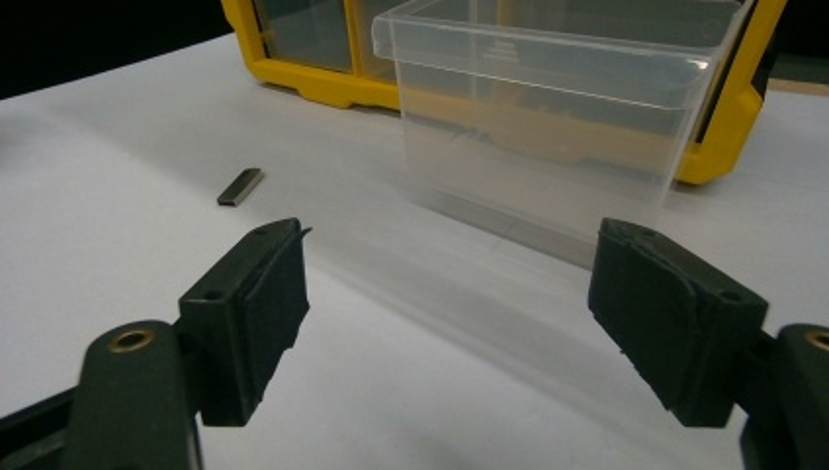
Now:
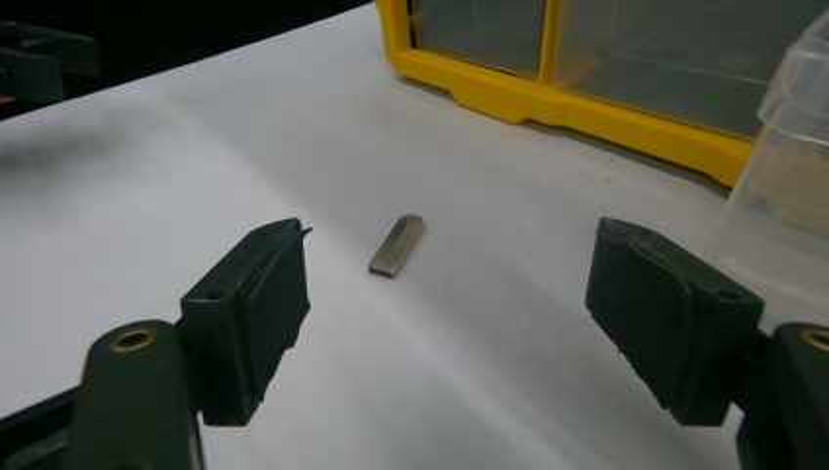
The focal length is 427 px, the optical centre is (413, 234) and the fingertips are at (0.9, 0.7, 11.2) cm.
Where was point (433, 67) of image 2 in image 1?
[283, 71]
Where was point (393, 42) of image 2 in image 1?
[250, 53]
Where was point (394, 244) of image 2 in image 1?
[237, 185]
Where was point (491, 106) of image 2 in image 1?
[326, 96]
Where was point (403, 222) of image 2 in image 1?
[246, 173]
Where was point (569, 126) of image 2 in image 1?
[379, 104]
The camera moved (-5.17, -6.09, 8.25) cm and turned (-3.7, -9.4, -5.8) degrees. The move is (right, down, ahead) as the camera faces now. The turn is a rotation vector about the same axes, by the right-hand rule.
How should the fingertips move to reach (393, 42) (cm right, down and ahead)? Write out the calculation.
Same point in image 1: (250, 53)
Lens distortion: small
With the camera's turn undone = (250, 53) rotated by (3.7, 9.4, 5.8) degrees = (342, 16)
Parallax in x = 342 − 393 = -51 px
Pixels from centre = 342 − 413 = -71 px
Depth = (focal length × move right − pixels from centre × move ahead) ÷ parallax = (427 × (-5.17) − (-71) × 8.25) ÷ (-51) = (-2207.59 − (-585.75)) ÷ (-51) = -1621.84 ÷ (-51) = 31.8 cm
Right of the camera = (x − centre x) × depth ÷ focal length = (393 − 413) × 31.8 ÷ 427 = -1.5 cm
Down from the camera = (y − centre y) × depth ÷ focal length = (42 − 234) × 31.8 ÷ 427 = -14.3 cm
Offset = (right, down, depth) − fingertips = (-1.5, -14.3, 31.8) − (0.9, 0.7, 11.2) = (-2.4, -15.0, 20.6) cm
Would closing now pinch that exact spot? no
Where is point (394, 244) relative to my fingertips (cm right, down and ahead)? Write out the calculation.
Same point in image 1: (237, 185)
Lens distortion: small
With the camera's turn undone = (237, 185) rotated by (3.7, 9.4, 5.8) degrees = (320, 147)
Parallax in y = 147 − 244 = -97 px
Pixels from centre = 147 − 234 = -87 px
Depth = (focal length × move down − pixels from centre × move ahead) ÷ parallax = (427 × (-6.09) − (-87) × 8.25) ÷ (-97) = (-2600.43 − (-717.75)) ÷ (-97) = -1882.68 ÷ (-97) = 19.4 cm
Right of the camera = (x − centre x) × depth ÷ focal length = (394 − 413) × 19.4 ÷ 427 = -0.9 cm
Down from the camera = (y − centre y) × depth ÷ focal length = (244 − 234) × 19.4 ÷ 427 = 0.5 cm
Offset = (right, down, depth) − fingertips = (-0.9, 0.5, 19.4) − (0.9, 0.7, 11.2) = (-1.8, -0.2, 8.2) cm
Would closing now pinch that exact spot? no
